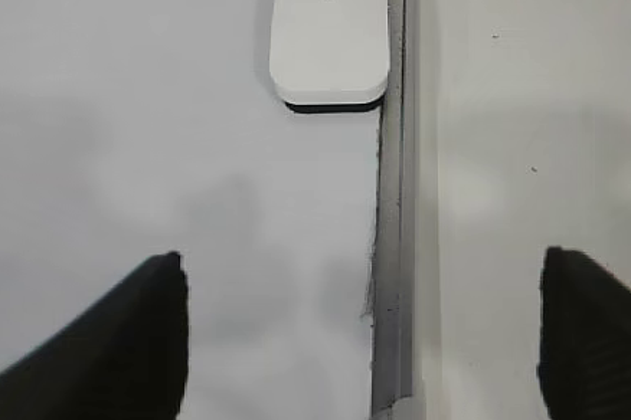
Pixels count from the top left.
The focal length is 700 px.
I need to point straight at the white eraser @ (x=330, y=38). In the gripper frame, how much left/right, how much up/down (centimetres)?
Move 1.2 cm left and 3.2 cm down.

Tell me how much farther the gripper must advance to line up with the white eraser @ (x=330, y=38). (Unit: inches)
11.0 in along the approach axis.

